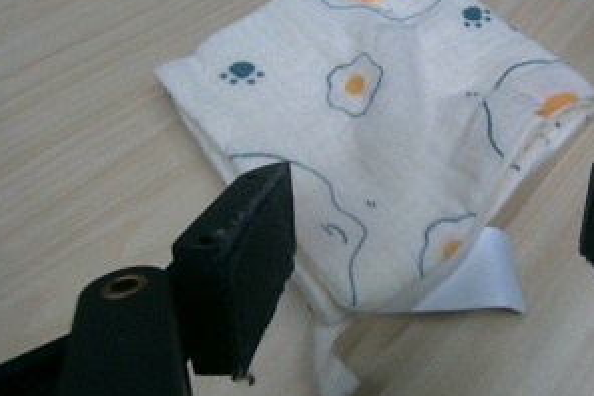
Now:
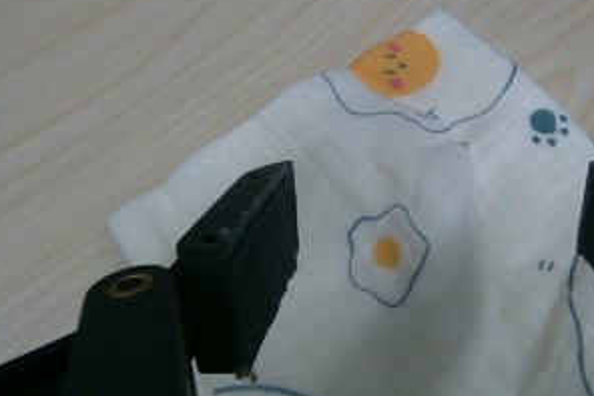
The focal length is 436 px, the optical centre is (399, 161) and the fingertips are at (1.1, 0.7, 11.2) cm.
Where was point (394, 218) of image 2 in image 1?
[360, 62]
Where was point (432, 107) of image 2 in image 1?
[391, 7]
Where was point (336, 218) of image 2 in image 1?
[318, 66]
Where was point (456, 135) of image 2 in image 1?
[408, 23]
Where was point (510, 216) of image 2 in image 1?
[446, 66]
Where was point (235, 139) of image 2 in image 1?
[247, 22]
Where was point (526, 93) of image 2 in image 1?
out of view
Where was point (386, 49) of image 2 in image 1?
out of view
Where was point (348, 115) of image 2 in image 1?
[328, 8]
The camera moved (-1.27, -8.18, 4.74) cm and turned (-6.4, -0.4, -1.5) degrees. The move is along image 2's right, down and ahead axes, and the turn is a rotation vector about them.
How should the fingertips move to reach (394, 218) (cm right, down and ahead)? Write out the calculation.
Same point in image 1: (360, 62)
Lens distortion: small
Without the rotation = (360, 62) rotated by (6.4, 0.4, 1.5) degrees = (365, 8)
Shift in y = 8 - 218 = -210 px
Pixels from centre = 8 - 161 = -153 px
Depth = (focal length × move down - pixels from centre × move ahead) / shift = (436 × (-8.18) - (-153) × 4.74) / (-210) = (-3566.48 - (-725.22)) / (-210) = -2841.26 / (-210) = 13.5 cm
Right of the camera = (x - centre x) × depth / focal length = (394 - 399) × 13.5 / 436 = -0.2 cm
Down from the camera = (y - centre y) × depth / focal length = (218 - 161) × 13.5 / 436 = 1.8 cm
Offset = (right, down, depth) - fingertips = (-0.2, 1.8, 13.5) - (1.1, 0.7, 11.2) = (-1.3, 1.1, 2.3) cm
Between the fingers? no
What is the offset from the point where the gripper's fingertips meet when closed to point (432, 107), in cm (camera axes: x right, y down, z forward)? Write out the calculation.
Same point in image 1: (391, 7)
Lens distortion: small
Without the rotation = (391, 7) rotated by (6.4, 0.4, 1.5) degrees = (399, -50)
Shift in y = -50 - 107 = -157 px
Pixels from centre = -50 - 161 = -211 px
Depth = (focal length × move down - pixels from centre × move ahead) / shift = (436 × (-8.18) - (-211) × 4.74) / (-157) = (-3566.48 - (-1000.14)) / (-157) = -2566.34 / (-157) = 16.3 cm
Right of the camera = (x - centre x) × depth / focal length = (432 - 399) × 16.3 / 436 = 1.2 cm
Down from the camera = (y - centre y) × depth / focal length = (107 - 161) × 16.3 / 436 = -2.0 cm
Offset = (right, down, depth) - fingertips = (1.2, -2.0, 16.3) - (1.1, 0.7, 11.2) = (0.1, -2.7, 5.1) cm
Between the fingers? no
